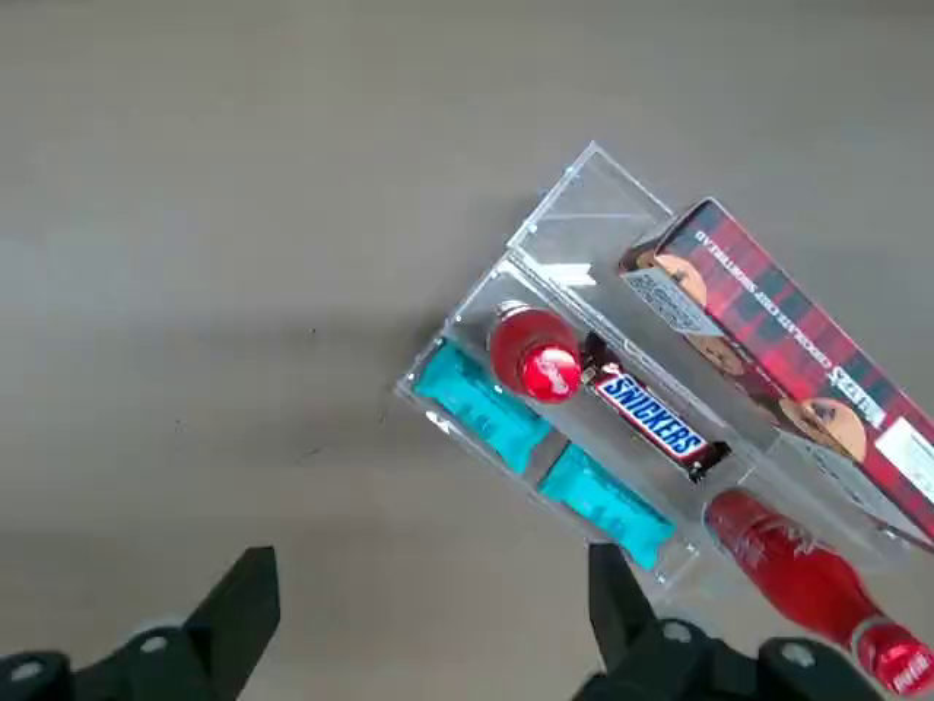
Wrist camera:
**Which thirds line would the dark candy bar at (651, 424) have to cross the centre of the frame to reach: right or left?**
Left.

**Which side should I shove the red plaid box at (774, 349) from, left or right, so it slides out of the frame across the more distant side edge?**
Right.

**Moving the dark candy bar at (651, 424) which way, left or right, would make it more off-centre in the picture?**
Right.

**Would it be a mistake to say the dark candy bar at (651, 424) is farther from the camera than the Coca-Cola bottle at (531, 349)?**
No.

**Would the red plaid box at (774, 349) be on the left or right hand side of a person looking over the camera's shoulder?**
Right.

